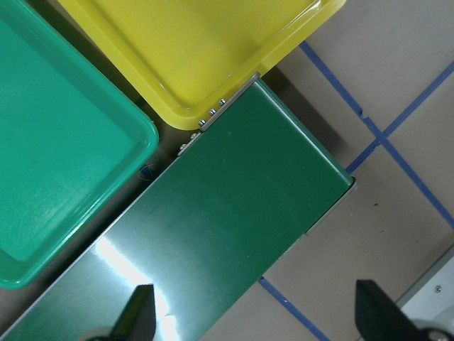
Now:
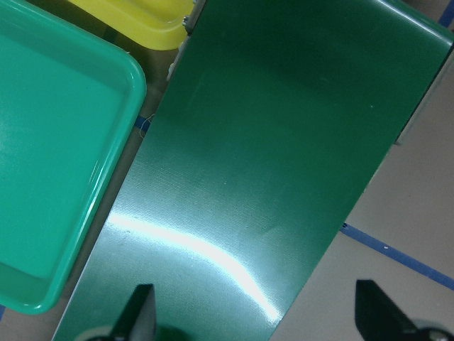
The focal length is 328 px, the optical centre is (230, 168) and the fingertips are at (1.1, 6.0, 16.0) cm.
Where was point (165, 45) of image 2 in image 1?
[180, 126]
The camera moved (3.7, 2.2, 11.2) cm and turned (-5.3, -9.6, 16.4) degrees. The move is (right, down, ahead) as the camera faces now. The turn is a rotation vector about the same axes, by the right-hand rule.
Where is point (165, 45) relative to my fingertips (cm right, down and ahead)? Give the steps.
Match in image 1: (180, 126)
Lens distortion: small
Without the rotation = (180, 126) rotated by (5.3, 9.6, -16.4) degrees = (220, 104)
Parallax in y = 104 - 45 = 59 px
Pixels from centre = 104 - 168 = -64 px
Depth = (focal length * move down - pixels from centre * move ahead) / parallax = (328 * 2.2 - (-64) * 11.2) / 59 = (721.6 - (-716.8)) / 59 = 1438.4 / 59 = 24.4 cm
Right of the camera = (x - centre x) * depth / focal length = (165 - 230) * 24.4 / 328 = -4.8 cm
Down from the camera = (y - centre y) * depth / focal length = (45 - 168) * 24.4 / 328 = -9.1 cm
Offset = (right, down, depth) - fingertips = (-4.8, -9.1, 24.4) - (1.1, 6.0, 16.0) = (-5.9, -15.1, 8.4) cm
Would the fingertips close on that exact spot? no
